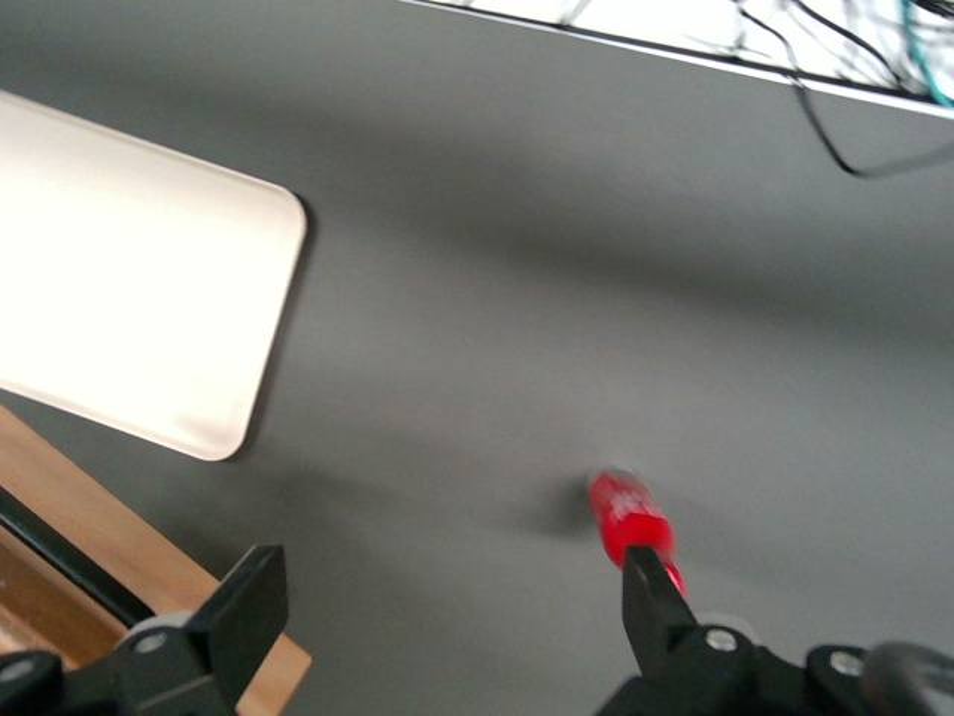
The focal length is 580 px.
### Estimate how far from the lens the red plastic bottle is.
43.4 centimeters.

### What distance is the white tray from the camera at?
54.8 centimeters.

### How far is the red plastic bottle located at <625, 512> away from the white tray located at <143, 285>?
48.6 centimeters.

